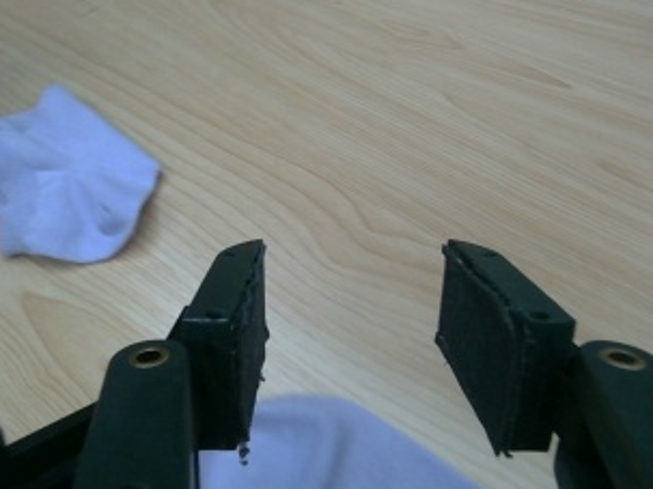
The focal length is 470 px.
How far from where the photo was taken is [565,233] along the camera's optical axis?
21.7 cm

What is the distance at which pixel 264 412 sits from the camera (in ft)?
0.551

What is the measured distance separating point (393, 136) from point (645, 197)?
0.126m

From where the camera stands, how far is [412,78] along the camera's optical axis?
287mm

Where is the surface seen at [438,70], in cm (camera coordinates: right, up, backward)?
(6.9, 10.8, -29.2)

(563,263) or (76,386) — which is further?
(563,263)

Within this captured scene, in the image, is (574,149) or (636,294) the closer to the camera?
(636,294)

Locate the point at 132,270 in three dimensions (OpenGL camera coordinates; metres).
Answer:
(-0.087, -0.012, -0.208)

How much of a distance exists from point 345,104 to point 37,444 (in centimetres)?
24.6

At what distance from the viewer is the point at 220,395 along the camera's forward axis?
0.073 metres

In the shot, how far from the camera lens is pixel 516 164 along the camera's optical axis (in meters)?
0.243

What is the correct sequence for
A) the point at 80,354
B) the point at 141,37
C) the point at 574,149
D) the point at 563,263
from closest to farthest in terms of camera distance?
1. the point at 80,354
2. the point at 563,263
3. the point at 574,149
4. the point at 141,37

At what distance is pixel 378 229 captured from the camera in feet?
0.720

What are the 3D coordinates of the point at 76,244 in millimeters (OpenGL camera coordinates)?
(-115, 0, -212)

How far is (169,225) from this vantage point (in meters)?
0.223

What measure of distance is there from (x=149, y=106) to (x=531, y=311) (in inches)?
10.37

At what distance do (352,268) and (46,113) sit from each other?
192 mm

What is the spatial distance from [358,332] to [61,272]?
0.136 meters

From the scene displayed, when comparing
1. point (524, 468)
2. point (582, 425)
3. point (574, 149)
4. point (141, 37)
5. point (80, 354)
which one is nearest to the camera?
point (582, 425)

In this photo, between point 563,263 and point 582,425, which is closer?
point 582,425

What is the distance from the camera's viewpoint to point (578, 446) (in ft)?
0.221

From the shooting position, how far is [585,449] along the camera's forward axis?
0.066 m
